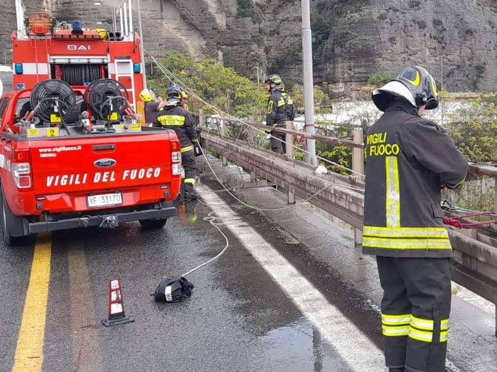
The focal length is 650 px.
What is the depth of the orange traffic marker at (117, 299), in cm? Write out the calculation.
Opposite edges: (117, 277), (117, 324)
Physical size across the view ≈ 36.7 cm
Apparent size = 324 − 277 = 47 px
Distance from the camera = focal length × physical size / apparent size = 650 × 36.7 / 47 = 507.6 cm
